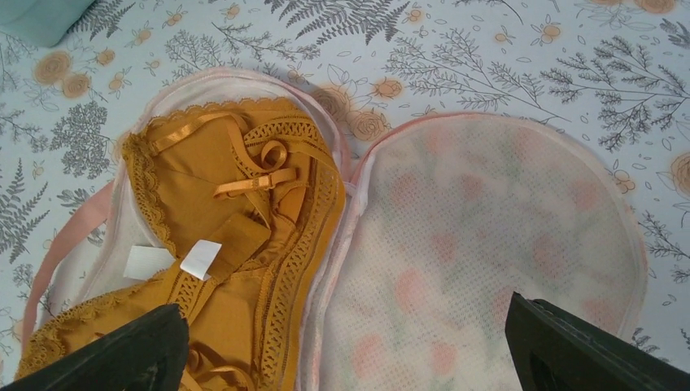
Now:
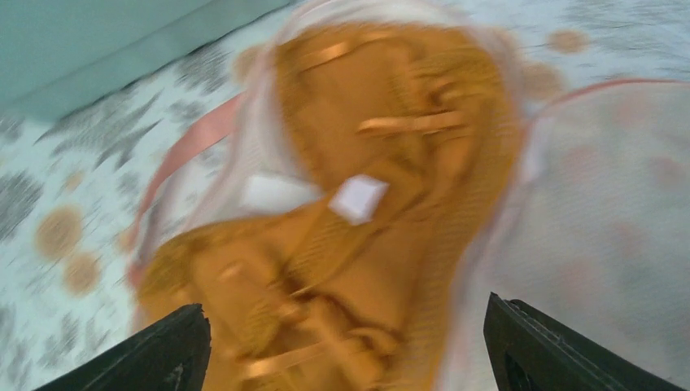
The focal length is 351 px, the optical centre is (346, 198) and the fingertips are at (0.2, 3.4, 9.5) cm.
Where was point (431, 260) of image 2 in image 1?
[273, 298]
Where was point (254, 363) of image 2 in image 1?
out of view
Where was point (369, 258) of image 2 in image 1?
[220, 306]
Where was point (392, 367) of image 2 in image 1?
out of view
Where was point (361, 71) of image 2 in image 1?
[208, 145]
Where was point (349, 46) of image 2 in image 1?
[194, 126]
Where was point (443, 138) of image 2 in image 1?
[282, 191]
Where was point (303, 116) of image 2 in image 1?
[158, 194]
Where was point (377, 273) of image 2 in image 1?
[229, 318]
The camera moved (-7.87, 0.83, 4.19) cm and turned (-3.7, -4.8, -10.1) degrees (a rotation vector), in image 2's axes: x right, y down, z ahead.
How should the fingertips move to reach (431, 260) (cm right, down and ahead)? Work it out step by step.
In image 1: (273, 298)
Lens distortion: small
Without the rotation = (273, 298) rotated by (3.7, 4.8, 10.1) degrees = (290, 261)
Disparity in x = 290 - 431 = -141 px
Pixels from centre = 290 - 346 = -56 px
Depth = (focal length · move right - pixels from centre · move ahead) / disparity = (351 · (-7.87) - (-56) · 4.19) / (-141) = (-2762.37 - (-234.64)) / (-141) = -2527.73 / (-141) = 17.9 cm
Right of the camera = (x - centre x) · depth / focal length = (431 - 346) · 17.9 / 351 = 4.3 cm
Down from the camera = (y - centre y) · depth / focal length = (260 - 198) · 17.9 / 351 = 3.2 cm
From the fingertips = (right, down, depth) - fingertips = (4.3, 3.2, 17.9) - (0.2, 3.4, 9.5) = (4.1, -0.2, 8.4) cm
If I closed now, would that point be between the fingertips? no
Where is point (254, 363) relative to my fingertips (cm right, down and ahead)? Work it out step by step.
In image 1: out of view, so can't triangulate
Depth by eye ≈ 17.3 cm
Right of the camera = (x - centre x) · depth / focal length = (254 - 346) · 17.3 / 351 = -4.5 cm
Down from the camera = (y - centre y) · depth / focal length = (363 - 198) · 17.3 / 351 = 8.1 cm
From the fingertips = (right, down, depth) - fingertips = (-4.5, 8.1, 17.3) - (0.2, 3.4, 9.5) = (-4.7, 4.7, 7.8) cm
If I closed now, would that point be between the fingertips? no
